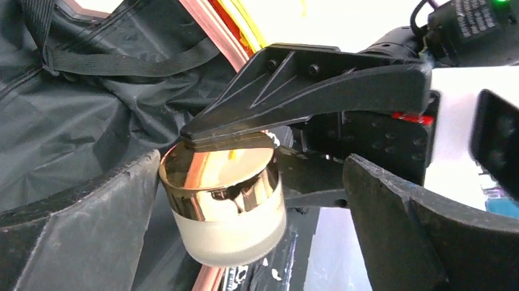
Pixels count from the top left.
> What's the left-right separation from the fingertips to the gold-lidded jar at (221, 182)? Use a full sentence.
The sideways correction needed to align the end effector with the gold-lidded jar at (221, 182) is 1.2cm left.
